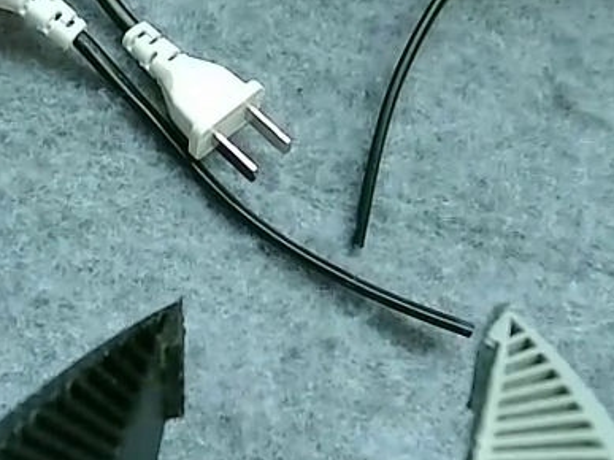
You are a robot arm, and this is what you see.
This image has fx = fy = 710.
> Of the two, pixel [127, 213] and pixel [519, 3], which one is farther back? Return JSON.
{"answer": "pixel [519, 3]"}
> which is nearer, pixel [64, 430] or pixel [445, 19]
Return JSON.
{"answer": "pixel [64, 430]"}
> Depth of pixel [295, 265] from the viewer, in metres? Return JSON.
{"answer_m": 0.189}
> Pixel [103, 178] is how far from the camera, in metres? Return JSON.
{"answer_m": 0.184}
> Pixel [484, 157] is how far from the camera, in metres? Return JSON.
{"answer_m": 0.206}
